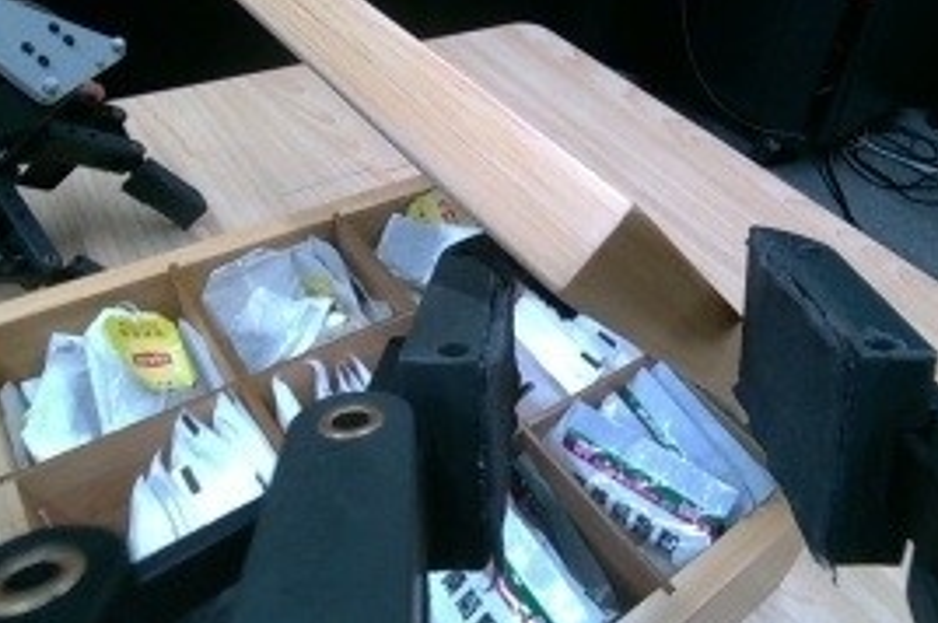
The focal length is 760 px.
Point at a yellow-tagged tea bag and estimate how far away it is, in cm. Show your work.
Pixel: (141, 334)
Edge pixels: (124, 364), (180, 336)
Span in the image = sqrt((180 - 124)**2 + (364 - 336)**2) = 63 px
Physical span ~ 2.3 cm
Depth = focal length * physical span / span in the image = 760 * 2.3 / 63 = 27.7 cm
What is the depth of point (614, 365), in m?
0.306
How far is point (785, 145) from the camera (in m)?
1.785
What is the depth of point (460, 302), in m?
0.084
